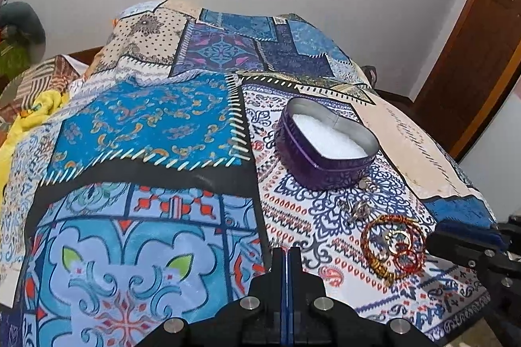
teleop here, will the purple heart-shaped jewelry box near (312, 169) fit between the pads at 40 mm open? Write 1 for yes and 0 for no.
0
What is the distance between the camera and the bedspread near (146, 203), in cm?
14.2 cm
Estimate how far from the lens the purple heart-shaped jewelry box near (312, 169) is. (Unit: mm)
187 mm
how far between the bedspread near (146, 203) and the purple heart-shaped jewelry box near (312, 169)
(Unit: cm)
12.3 cm
